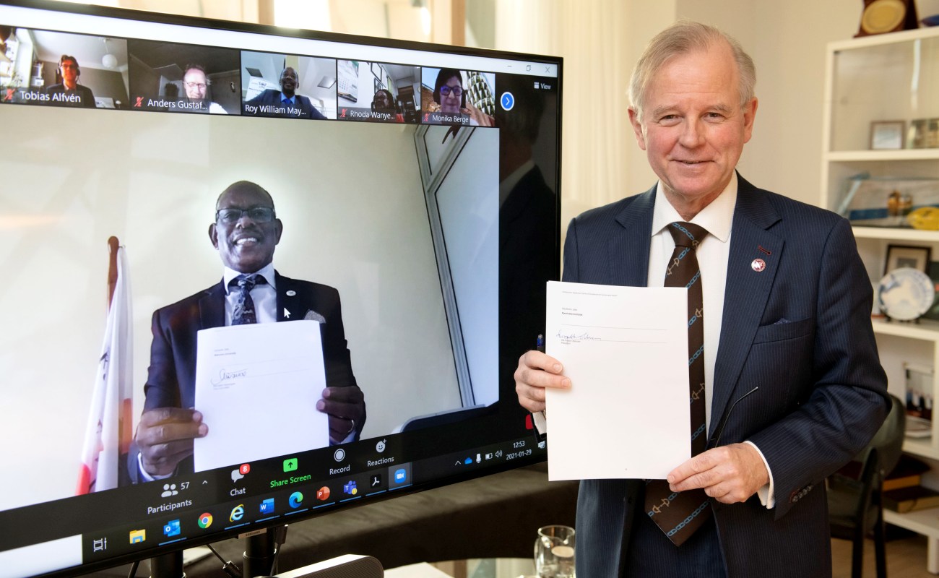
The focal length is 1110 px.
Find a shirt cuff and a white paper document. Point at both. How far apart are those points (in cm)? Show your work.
Shirt cuff: pixel (767, 488), depth ~ 173.4 cm
White paper document: pixel (618, 381), depth ~ 167.8 cm
Difference across the image ~ 29.5 cm
Depth difference = 173.4 - 167.8 = 5.6 cm
Total distance = sqrt(difference across the image**2 + depth difference**2) = sqrt(29.5**2 + 5.6**2) = 30.0 cm
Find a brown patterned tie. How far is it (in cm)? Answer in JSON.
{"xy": [656, 490], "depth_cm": 179.7}
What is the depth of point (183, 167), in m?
1.47
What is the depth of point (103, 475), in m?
1.42
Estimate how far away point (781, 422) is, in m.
1.76
